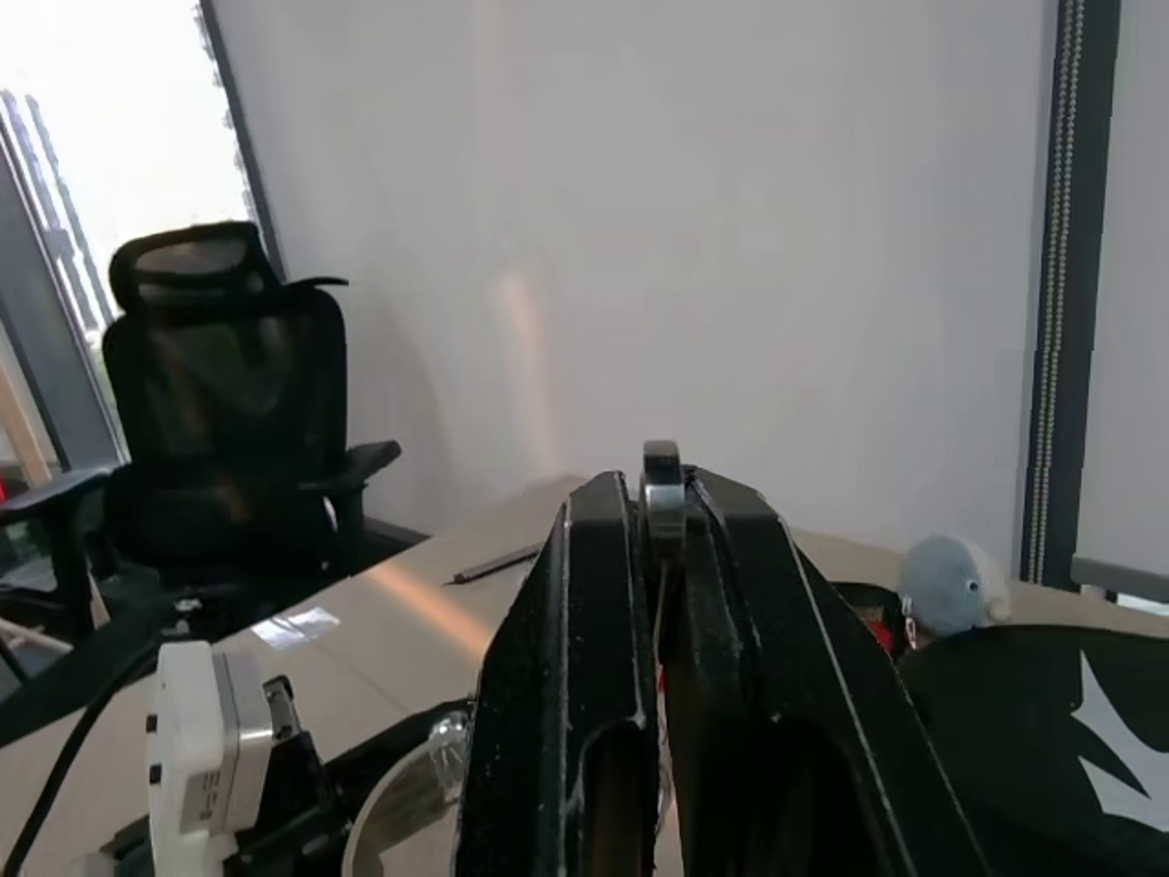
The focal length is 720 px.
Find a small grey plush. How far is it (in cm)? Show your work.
Pixel: (952, 589)
Endpoints: (941, 536), (963, 632)
Span in pixels = √((963 - 941)² + (632 - 536)²) = 98 px
Actual span ≈ 6.8 cm
Depth = focal length × actual span / span in pixels = 720 × 6.8 / 98 = 50.0 cm
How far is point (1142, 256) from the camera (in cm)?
62.0
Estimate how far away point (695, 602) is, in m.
0.07
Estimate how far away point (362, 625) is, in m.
0.67
